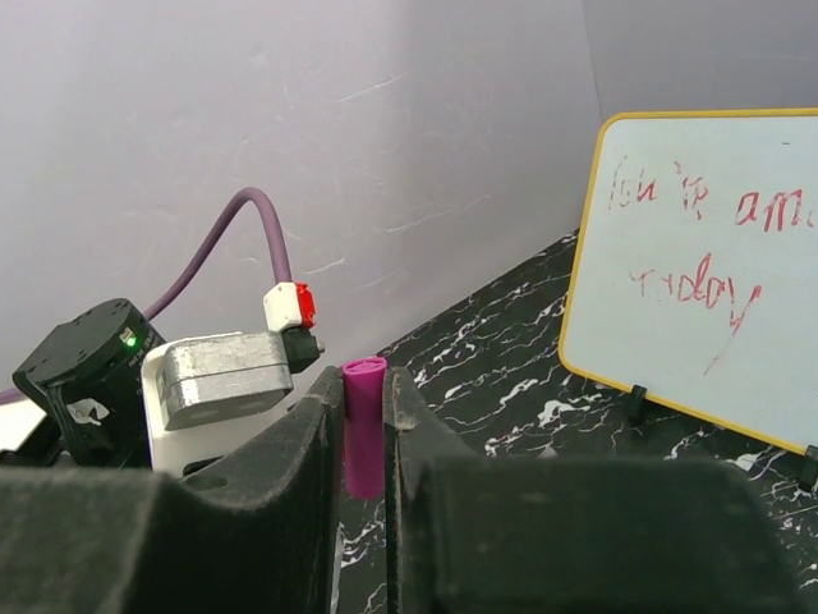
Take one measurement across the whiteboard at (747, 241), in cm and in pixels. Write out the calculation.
True size ≈ 28.2 cm
Endpoints: (747, 111), (747, 434)
Size in pixels = 434 - 111 = 323 px
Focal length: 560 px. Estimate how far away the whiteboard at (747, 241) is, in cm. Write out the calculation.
Depth = focal length · true size / size in pixels = 560 · 28.2 / 323 = 48.9 cm
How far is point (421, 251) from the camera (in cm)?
80.7
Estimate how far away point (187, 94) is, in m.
0.606
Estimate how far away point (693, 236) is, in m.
0.514
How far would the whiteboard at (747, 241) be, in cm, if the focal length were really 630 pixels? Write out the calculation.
Depth = focal length · true size / size in pixels = 630 · 28.2 / 323 = 55.0 cm
